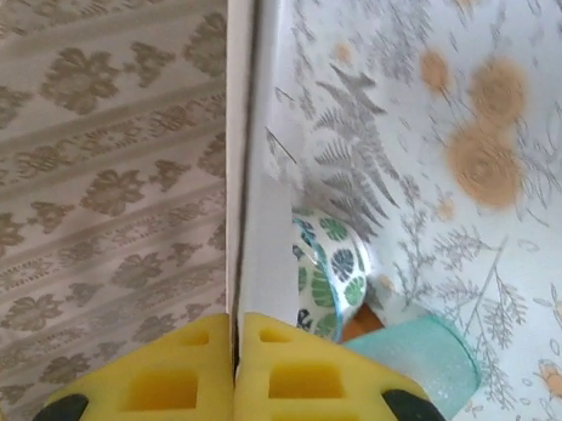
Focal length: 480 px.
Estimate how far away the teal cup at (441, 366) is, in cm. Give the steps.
Real size ≈ 6.6 cm
Endpoints: (387, 327), (476, 391)
Apparent size = √((476 - 387)² + (391 - 327)²) = 110 px
Depth = focal length × real size / apparent size = 480 × 6.6 / 110 = 28.8 cm
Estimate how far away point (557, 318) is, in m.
0.23
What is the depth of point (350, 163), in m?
0.36
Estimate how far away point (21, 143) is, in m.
0.44
